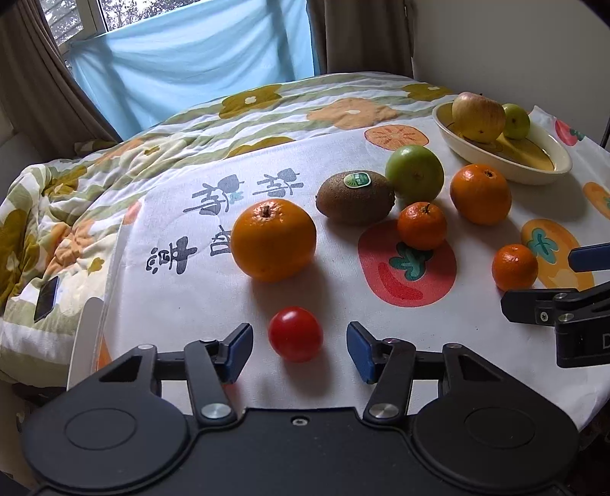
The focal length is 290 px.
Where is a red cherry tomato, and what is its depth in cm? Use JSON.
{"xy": [296, 334], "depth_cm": 14.5}
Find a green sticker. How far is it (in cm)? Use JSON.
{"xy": [357, 181], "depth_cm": 21.4}
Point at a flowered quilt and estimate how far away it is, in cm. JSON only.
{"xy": [57, 214], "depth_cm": 69.7}
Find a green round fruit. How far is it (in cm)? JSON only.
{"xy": [414, 174], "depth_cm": 21.3}
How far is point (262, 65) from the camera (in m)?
1.275
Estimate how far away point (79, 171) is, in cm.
88.1
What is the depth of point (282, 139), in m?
0.740
